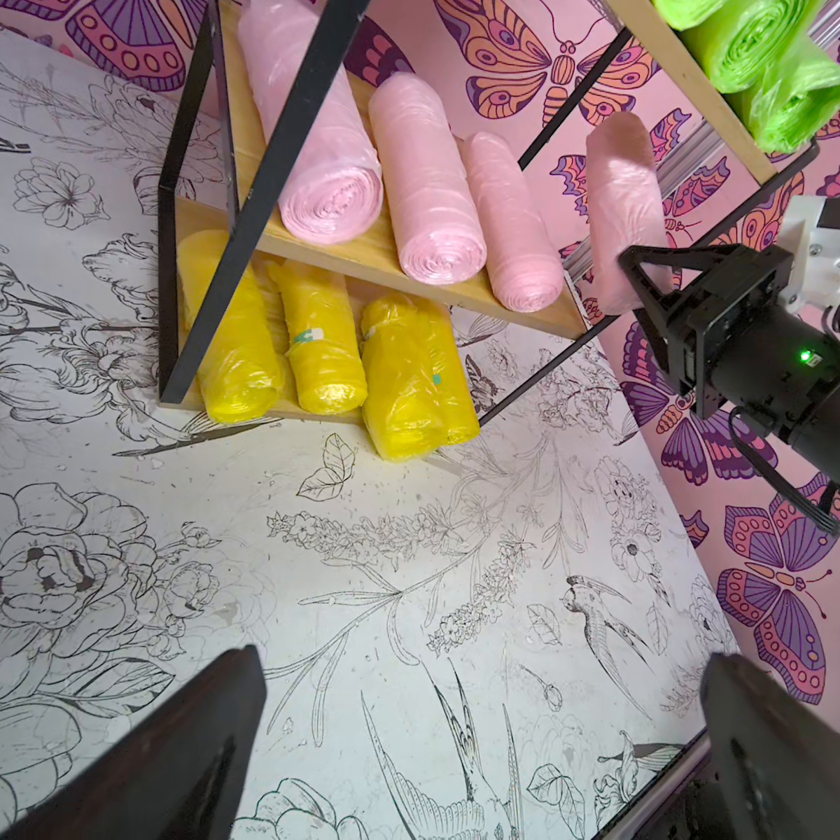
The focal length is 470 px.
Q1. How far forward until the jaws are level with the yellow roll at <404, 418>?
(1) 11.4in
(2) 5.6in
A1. (1) 11.4in

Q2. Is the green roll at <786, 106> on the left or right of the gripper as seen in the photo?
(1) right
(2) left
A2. (1) right

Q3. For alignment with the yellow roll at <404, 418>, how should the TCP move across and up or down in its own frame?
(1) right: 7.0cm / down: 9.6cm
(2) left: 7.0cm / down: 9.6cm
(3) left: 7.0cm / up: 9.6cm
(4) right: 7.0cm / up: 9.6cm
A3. (2) left: 7.0cm / down: 9.6cm

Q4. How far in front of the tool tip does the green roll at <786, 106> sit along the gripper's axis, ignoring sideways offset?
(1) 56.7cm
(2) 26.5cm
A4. (2) 26.5cm

